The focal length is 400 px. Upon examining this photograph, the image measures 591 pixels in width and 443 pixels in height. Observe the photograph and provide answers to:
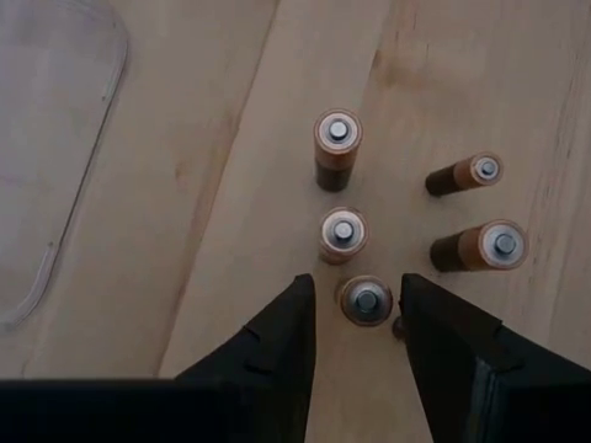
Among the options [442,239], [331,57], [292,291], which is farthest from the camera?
[331,57]

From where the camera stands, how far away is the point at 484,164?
0.114 meters

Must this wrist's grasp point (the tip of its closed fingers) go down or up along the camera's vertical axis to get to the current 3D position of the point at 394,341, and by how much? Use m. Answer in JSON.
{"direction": "down", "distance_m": 0.026}

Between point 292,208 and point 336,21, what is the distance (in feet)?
0.275

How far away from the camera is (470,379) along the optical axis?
0.063 meters

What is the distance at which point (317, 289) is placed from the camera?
0.155 m

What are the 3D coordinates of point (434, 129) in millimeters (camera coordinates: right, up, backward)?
(57, 38, -161)

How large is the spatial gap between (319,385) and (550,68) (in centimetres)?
16.1

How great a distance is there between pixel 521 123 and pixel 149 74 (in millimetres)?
157

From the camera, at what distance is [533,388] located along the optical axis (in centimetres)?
4.8

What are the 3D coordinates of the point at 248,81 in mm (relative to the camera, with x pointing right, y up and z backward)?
(-20, 59, -169)

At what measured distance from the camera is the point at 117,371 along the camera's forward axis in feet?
0.509

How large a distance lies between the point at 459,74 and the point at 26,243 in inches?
7.51

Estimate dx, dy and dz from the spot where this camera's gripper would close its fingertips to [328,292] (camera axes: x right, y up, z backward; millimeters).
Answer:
(-3, -7, -45)

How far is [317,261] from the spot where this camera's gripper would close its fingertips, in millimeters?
48

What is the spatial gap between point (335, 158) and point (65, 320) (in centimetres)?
12.4

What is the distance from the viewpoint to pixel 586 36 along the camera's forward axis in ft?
0.533

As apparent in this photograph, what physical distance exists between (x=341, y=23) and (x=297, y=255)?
101 mm

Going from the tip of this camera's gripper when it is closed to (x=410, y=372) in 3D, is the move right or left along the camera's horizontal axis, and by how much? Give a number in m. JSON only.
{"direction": "right", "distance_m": 0.028}

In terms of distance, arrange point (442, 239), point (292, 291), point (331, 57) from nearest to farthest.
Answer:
point (292, 291) < point (442, 239) < point (331, 57)

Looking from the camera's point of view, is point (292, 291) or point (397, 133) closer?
point (292, 291)

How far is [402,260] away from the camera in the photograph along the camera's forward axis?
154 millimetres

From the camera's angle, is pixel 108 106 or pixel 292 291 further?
pixel 108 106

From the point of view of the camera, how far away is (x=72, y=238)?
0.539ft

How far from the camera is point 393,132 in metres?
0.162

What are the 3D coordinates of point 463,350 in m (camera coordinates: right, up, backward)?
(0.029, -0.022, -0.066)
